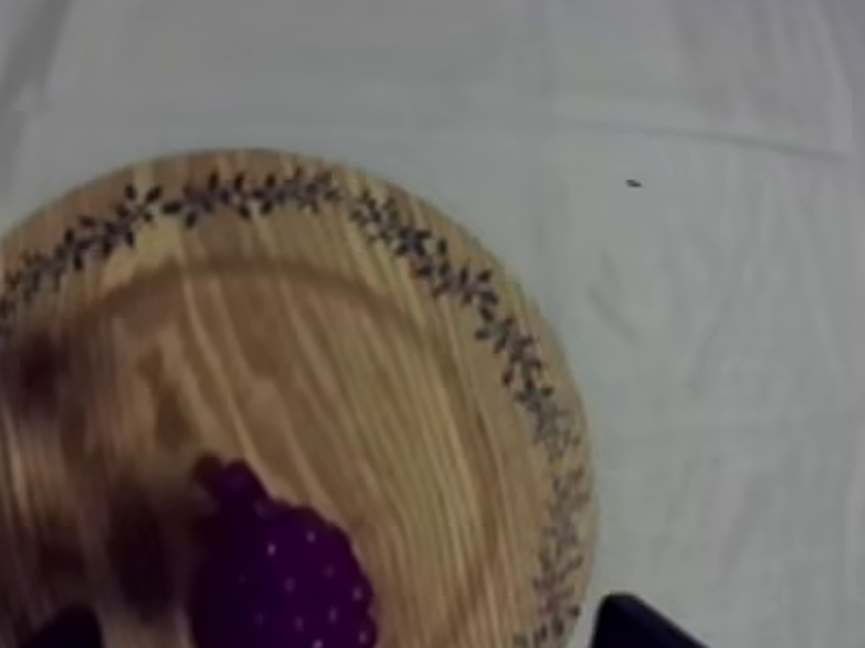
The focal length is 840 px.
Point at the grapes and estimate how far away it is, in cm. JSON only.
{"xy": [287, 636], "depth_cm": 36.1}
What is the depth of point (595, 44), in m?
0.472
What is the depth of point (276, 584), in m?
0.364
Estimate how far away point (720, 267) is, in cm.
46.1
